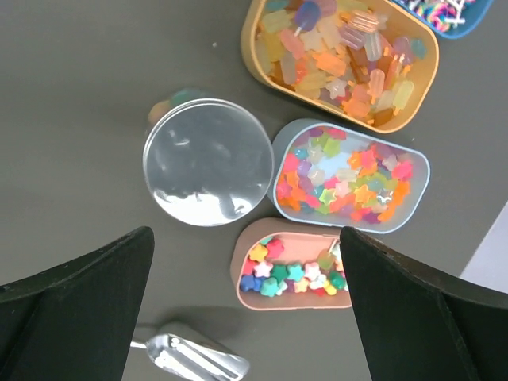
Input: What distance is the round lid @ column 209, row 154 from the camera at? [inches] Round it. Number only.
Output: 8
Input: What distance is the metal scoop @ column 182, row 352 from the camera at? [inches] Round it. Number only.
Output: 13
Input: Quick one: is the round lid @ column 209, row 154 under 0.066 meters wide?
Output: no
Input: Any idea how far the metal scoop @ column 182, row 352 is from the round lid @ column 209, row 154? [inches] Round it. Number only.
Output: 10
